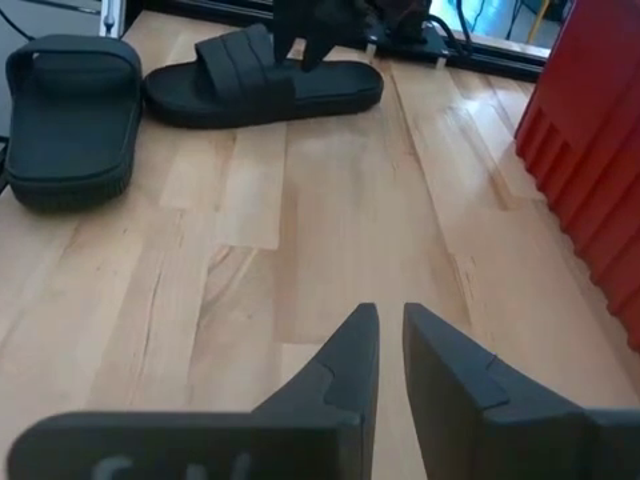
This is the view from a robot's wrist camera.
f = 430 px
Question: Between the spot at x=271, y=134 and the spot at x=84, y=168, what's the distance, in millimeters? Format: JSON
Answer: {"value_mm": 171}

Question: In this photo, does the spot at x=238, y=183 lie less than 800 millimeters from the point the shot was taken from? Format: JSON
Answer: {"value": true}

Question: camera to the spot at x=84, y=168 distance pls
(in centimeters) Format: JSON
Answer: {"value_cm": 31.1}

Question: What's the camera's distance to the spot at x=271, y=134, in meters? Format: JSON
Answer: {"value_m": 0.425}

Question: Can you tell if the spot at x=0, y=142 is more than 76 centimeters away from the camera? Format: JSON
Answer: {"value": false}

